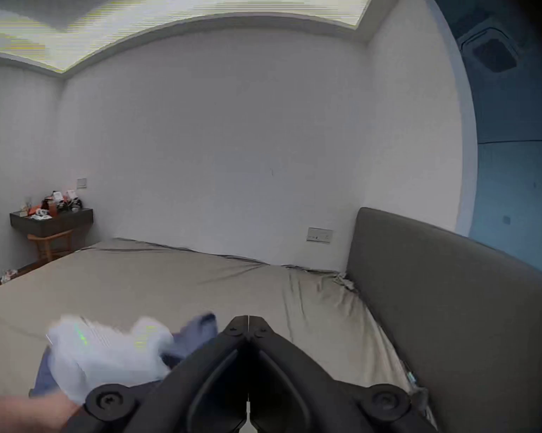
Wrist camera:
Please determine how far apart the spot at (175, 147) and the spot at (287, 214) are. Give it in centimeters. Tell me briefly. Between the spot at (175, 147) and the spot at (287, 214), the distance is 95.0 centimeters.
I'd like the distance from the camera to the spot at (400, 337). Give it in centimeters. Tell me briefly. Along the camera's viewing axis, the spot at (400, 337) is 60.8 centimeters out.
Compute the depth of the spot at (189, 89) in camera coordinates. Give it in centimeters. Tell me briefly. The camera is separated from the spot at (189, 89) by 125.0 centimeters.
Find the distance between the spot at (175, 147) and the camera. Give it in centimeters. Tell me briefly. The range from the camera to the spot at (175, 147) is 131.5 centimeters.
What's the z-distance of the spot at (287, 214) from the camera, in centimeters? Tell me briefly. The distance from the camera to the spot at (287, 214) is 138.3 centimeters.
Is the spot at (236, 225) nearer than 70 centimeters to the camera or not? no
